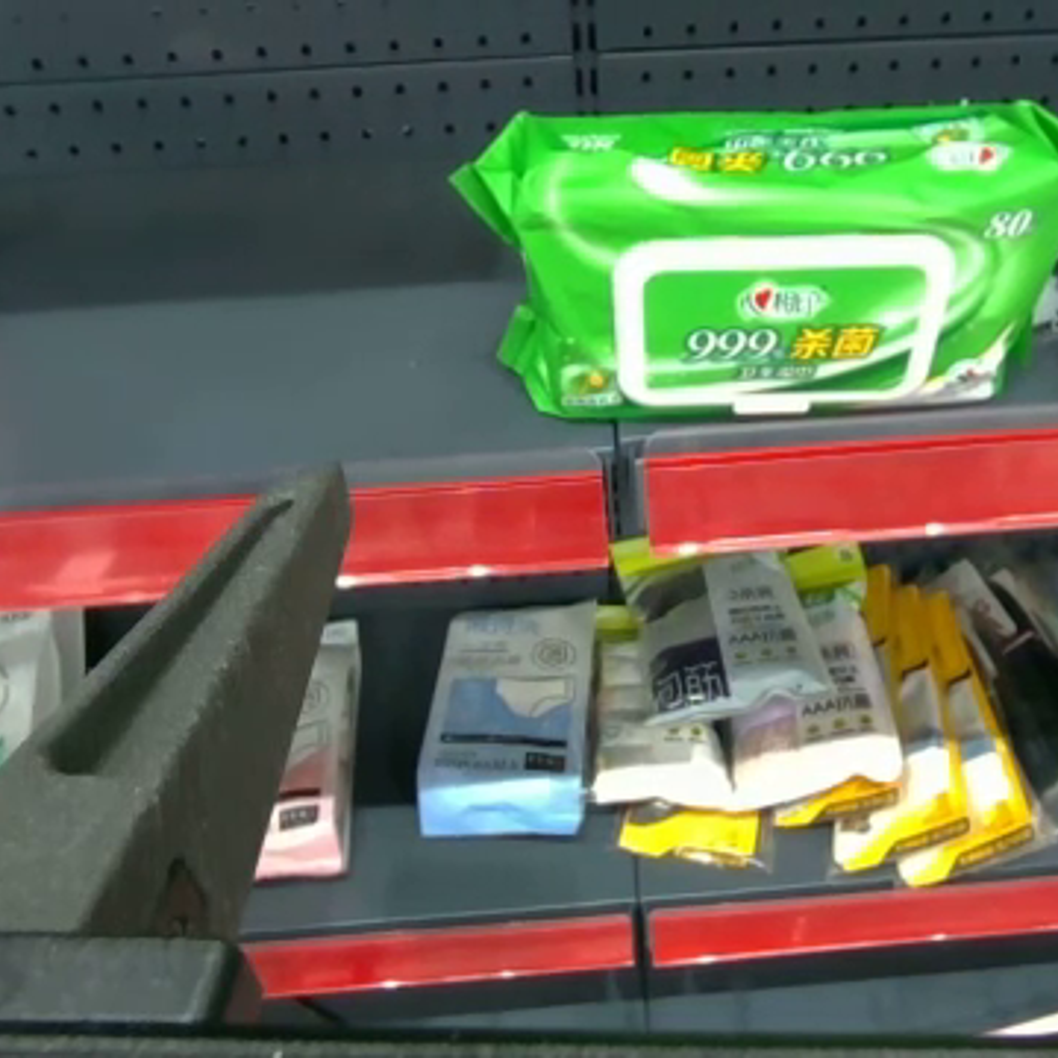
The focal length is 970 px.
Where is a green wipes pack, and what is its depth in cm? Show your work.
Position in the image: (792, 263)
Opposite edges: (526, 267), (1055, 254)
Size in the image = sqrt((1055 - 526)**2 + (267 - 254)**2) = 529 px
Physical size ~ 15.3 cm
Depth = focal length * physical size / size in the image = 970 * 15.3 / 529 = 28.1 cm
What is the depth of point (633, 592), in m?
0.739
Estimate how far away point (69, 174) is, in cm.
54.3
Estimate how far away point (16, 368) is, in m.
0.400
